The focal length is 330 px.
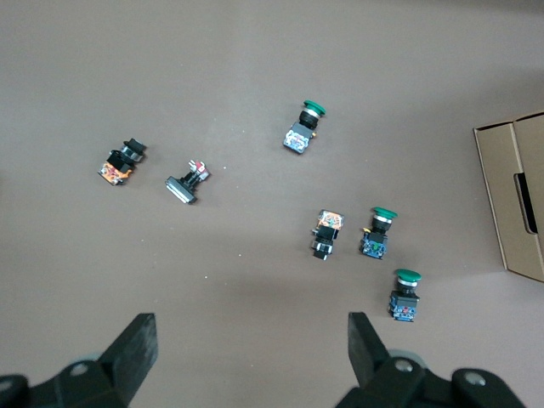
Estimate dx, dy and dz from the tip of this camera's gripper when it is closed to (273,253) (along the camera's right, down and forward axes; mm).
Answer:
(10, 20, 377)

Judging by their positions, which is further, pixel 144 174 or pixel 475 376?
pixel 144 174

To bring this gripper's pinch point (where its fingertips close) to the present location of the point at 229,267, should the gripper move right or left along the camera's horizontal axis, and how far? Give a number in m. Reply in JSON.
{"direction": "left", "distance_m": 0.063}

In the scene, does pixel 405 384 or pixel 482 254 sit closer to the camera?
pixel 405 384

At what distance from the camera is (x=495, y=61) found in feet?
1.712

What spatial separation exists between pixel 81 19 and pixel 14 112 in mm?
185

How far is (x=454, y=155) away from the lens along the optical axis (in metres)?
0.530

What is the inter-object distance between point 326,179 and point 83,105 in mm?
412

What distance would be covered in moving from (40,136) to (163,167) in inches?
8.20

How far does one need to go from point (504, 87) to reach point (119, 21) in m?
0.628

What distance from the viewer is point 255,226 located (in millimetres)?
538

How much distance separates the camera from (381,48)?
0.522 m

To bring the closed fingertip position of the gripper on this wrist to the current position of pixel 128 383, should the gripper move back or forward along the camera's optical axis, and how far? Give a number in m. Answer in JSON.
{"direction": "back", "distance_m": 0.042}

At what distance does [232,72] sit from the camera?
1.724 feet

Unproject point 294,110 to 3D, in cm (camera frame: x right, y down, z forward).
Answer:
(3.3, -15.3, 52.8)

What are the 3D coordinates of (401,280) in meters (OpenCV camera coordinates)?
(0.204, 0.119, 0.523)

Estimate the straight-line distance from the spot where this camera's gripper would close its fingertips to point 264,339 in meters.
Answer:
0.419

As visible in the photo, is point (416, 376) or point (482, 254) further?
point (482, 254)

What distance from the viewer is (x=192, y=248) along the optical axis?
541mm

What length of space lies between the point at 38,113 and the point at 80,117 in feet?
0.225

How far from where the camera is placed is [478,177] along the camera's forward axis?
53.2 centimetres

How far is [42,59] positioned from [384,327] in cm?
71.0

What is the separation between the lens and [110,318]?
549mm

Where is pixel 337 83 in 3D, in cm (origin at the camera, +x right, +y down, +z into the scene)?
(10.2, -19.5, 52.5)

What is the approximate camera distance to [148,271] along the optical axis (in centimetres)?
54.4
